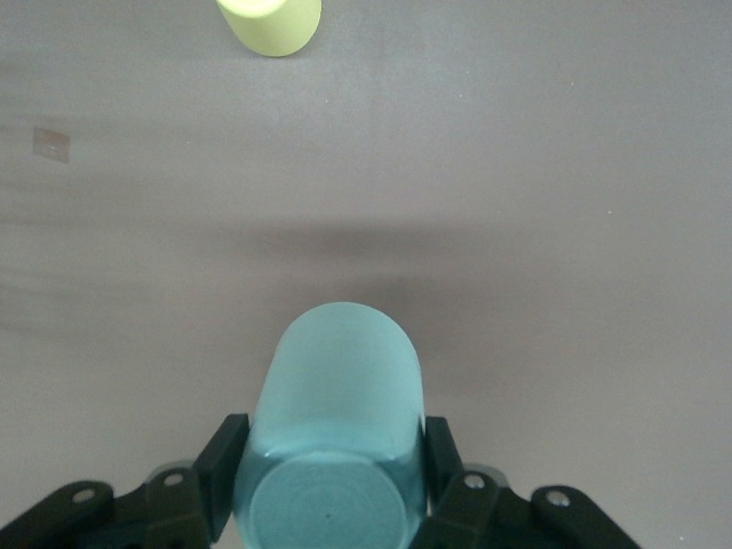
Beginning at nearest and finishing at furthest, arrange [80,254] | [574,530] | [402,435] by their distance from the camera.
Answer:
[574,530], [402,435], [80,254]

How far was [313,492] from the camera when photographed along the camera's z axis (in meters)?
0.125

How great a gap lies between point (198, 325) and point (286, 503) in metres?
0.330

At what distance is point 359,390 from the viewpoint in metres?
0.143

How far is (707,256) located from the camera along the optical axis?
417mm

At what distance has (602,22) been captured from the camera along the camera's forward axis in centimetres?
35.7

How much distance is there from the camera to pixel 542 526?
0.325 feet

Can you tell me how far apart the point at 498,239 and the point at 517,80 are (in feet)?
0.445

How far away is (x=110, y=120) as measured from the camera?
36.9cm

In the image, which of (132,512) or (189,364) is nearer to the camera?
(132,512)

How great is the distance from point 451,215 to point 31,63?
1.209ft

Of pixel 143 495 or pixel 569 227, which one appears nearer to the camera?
pixel 143 495

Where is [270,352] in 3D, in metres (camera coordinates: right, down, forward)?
(-0.096, 0.075, 0.434)

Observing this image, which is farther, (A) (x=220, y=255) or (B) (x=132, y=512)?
(A) (x=220, y=255)

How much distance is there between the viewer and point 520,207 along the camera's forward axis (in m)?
0.399

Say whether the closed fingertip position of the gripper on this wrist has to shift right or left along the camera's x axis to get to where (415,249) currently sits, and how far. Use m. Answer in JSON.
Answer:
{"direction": "right", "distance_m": 0.054}

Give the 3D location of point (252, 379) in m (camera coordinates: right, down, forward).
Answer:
(-0.117, 0.103, 0.441)

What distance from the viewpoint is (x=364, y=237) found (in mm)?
403

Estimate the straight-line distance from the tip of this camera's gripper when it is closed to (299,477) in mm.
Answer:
41

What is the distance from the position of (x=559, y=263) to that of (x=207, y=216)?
327mm

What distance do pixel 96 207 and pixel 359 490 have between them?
37.6 cm

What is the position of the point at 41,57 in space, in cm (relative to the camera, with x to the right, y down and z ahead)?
(-26.4, -17.6, 35.4)

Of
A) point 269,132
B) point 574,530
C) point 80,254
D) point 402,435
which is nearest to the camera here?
point 574,530

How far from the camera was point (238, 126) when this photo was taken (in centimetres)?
37.3

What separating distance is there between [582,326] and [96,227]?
0.466 meters

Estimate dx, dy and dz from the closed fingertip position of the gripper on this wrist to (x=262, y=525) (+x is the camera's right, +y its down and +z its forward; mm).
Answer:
(-20, 12, -37)

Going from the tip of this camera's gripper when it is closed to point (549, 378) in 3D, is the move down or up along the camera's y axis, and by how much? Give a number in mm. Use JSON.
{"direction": "down", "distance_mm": 44}
